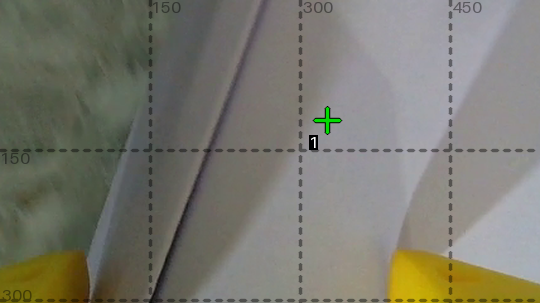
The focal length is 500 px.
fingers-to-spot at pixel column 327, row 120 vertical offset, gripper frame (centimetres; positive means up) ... +3.1
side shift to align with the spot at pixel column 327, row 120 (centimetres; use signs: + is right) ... +1.5
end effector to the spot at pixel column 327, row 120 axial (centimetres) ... 0.5
